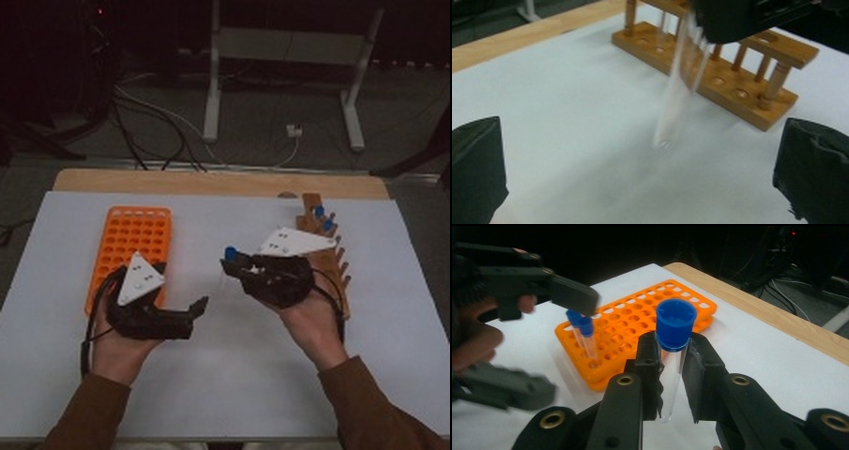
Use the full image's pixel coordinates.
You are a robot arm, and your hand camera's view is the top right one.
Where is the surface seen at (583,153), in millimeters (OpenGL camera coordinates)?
(-64, -40, -284)

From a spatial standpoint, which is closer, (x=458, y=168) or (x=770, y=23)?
(x=458, y=168)

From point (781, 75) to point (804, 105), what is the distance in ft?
0.293

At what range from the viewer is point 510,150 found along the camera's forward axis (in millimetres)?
274

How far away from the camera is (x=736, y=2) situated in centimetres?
11.4

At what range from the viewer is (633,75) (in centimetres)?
39.0

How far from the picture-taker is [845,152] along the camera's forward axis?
7.4cm

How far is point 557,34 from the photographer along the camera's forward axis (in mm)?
489

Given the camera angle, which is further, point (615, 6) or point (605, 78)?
point (615, 6)

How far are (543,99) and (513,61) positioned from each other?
9.2cm

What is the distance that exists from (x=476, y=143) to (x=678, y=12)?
30.8 centimetres

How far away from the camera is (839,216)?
7.3 centimetres

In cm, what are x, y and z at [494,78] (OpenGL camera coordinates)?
(-18.8, 4.1, -35.2)

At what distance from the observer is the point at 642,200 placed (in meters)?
0.256

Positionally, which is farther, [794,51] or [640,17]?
[640,17]

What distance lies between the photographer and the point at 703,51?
13.8cm

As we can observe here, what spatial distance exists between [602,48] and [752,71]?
20.0 centimetres

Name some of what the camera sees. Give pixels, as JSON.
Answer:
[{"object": "wooden peg rack", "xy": [713, 66]}]
